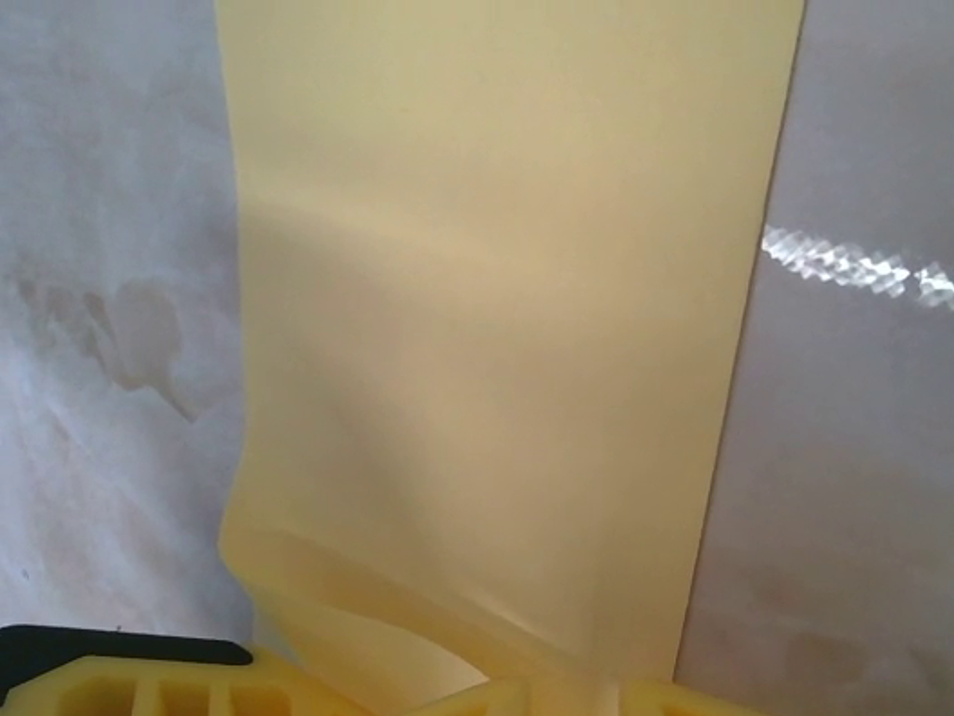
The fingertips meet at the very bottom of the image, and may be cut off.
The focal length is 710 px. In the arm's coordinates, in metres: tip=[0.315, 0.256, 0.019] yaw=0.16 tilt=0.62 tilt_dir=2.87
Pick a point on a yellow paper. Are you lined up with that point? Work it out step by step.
Yellow paper: at (503, 197)
Spot straight below the gripper: (618, 674)
Gap right in the picture: about -0.017 m
Gap up in the picture: about 0.066 m
Picture right, in the arm's axes = (cos(yaw), sin(yaw)) = (cos(0.16), sin(0.16)) = (0.987, 0.159)
Picture up, in the arm's axes = (-sin(yaw), cos(yaw)) = (-0.159, 0.987)
Move = gap right * picture right + gap up * picture up = -0.017 * (0.987, 0.159) + 0.066 * (-0.159, 0.987) = (-0.027, 0.062) m
New position = tip + move = (0.315, 0.256) + (-0.027, 0.062) = (0.288, 0.318) m
Distance to move = sqrt((-0.027)^2 + 0.062^2) = 0.068 m
Lined up (within 0.02 m)? 0.068 >= 0.02, so no
